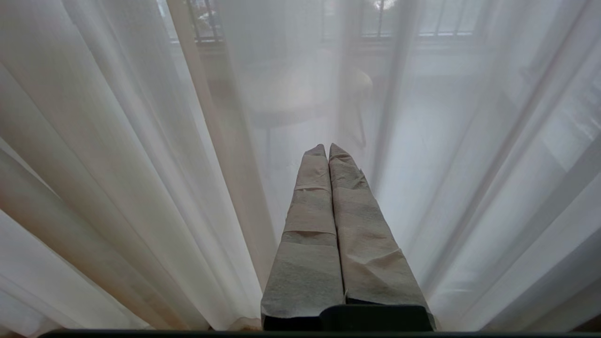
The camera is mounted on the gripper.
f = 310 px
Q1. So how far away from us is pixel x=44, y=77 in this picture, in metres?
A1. 0.366m.

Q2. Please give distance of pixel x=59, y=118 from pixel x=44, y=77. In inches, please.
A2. 2.0in.

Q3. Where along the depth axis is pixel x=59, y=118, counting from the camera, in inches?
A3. 15.4in.

